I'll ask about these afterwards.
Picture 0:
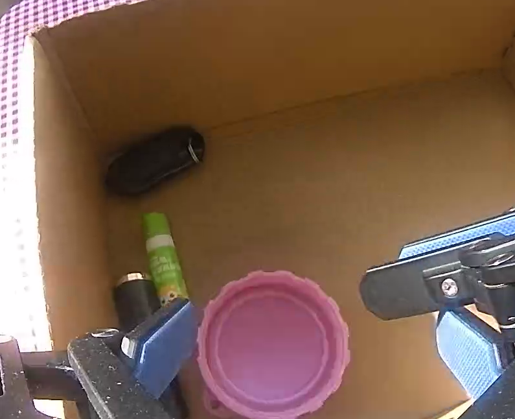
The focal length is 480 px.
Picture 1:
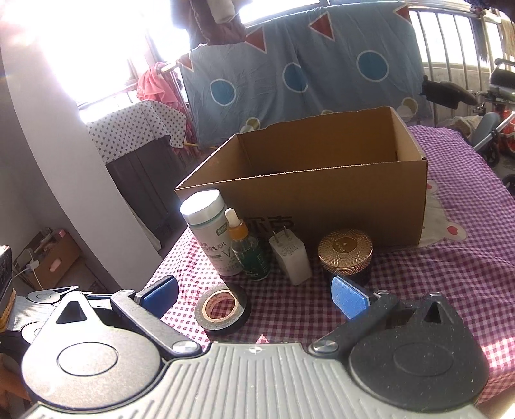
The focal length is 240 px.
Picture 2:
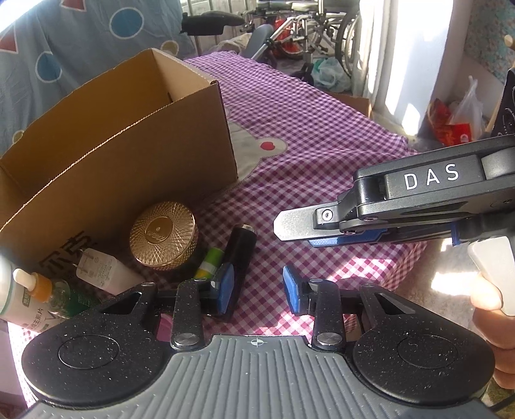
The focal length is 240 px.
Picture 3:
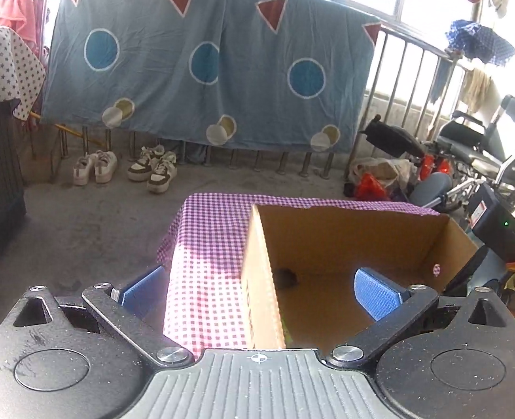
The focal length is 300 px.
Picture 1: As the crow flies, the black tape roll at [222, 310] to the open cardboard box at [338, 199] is 170 millimetres.
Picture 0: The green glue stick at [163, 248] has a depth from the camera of 243 millimetres.
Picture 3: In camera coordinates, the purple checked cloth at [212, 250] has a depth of 397 millimetres.
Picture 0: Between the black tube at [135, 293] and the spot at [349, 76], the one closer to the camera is the black tube at [135, 293].
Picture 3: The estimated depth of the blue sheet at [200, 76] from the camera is 1261 millimetres.
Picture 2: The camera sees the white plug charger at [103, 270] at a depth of 145 millimetres.
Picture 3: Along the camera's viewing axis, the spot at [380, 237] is 364 millimetres out.
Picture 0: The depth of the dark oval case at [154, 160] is 271 millimetres.
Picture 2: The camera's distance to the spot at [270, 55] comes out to 1224 millimetres.
